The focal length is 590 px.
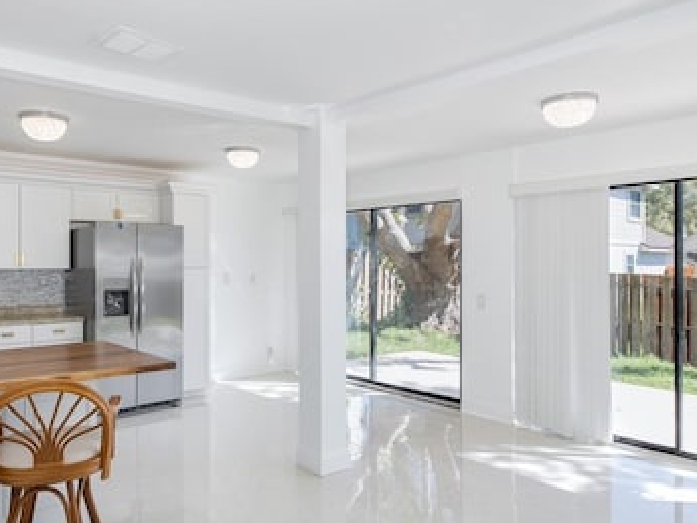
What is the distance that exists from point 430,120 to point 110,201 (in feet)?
11.0

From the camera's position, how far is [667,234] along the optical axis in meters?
4.73

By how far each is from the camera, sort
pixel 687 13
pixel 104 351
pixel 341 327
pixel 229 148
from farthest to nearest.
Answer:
pixel 229 148 → pixel 341 327 → pixel 104 351 → pixel 687 13

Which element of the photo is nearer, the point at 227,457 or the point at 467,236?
the point at 227,457

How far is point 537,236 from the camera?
17.0 feet

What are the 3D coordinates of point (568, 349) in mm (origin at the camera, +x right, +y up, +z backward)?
(1711, -704, -5002)

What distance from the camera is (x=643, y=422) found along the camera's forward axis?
487 centimetres

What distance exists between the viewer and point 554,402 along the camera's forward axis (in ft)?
16.7

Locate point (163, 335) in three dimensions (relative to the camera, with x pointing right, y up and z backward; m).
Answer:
(-1.85, -0.73, -5.58)

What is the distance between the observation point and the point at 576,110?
3.55m

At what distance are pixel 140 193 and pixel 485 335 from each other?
3683 millimetres

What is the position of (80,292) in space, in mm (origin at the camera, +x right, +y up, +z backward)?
(-2595, -301, -5331)

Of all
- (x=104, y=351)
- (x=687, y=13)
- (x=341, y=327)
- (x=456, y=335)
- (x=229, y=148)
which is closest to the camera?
(x=687, y=13)

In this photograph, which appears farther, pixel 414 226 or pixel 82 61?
pixel 414 226

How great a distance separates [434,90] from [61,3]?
1915mm

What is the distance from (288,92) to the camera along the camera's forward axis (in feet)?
11.2

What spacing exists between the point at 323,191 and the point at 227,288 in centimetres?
337

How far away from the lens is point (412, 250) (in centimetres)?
632

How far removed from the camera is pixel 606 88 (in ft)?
11.7

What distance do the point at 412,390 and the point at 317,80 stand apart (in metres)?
3.94

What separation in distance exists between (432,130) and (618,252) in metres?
1.77

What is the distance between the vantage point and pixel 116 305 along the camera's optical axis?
5279mm

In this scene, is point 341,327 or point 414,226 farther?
point 414,226
